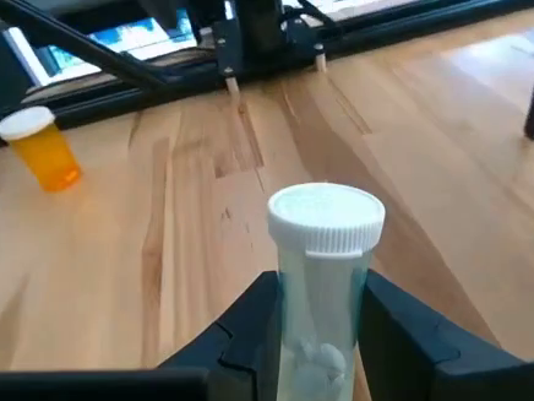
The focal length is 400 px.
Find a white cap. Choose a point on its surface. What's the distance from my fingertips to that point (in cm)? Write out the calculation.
Where the fingertips would meet: pixel (320, 286), depth: about 10.9 cm
White cap: pixel (327, 216), depth: about 8.9 cm
Forward = object depth - fingertip depth = 8.9 - 10.9 = -2.0 cm
Right of the fingertips: about 0.0 cm
Down from the fingertips: about -1.9 cm
Total distance = sqrt(forward^2 + right^2 + down^2) = sqrt((-2.0)^2 + 0.0^2 + (-1.9)^2) = 2.8 cm
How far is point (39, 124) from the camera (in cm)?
33.3
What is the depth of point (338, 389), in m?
0.101
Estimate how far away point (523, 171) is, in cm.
27.7
